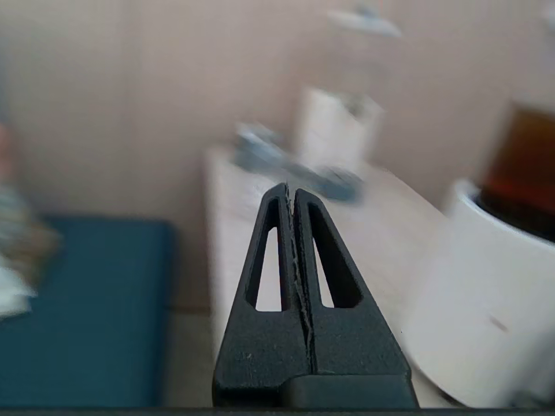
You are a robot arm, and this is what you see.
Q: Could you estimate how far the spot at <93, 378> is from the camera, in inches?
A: ~29.1 in.
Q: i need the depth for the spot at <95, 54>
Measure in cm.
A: ~111.9 cm.
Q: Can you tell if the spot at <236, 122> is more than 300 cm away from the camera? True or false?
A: False.
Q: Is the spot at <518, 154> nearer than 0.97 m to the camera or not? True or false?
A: True.
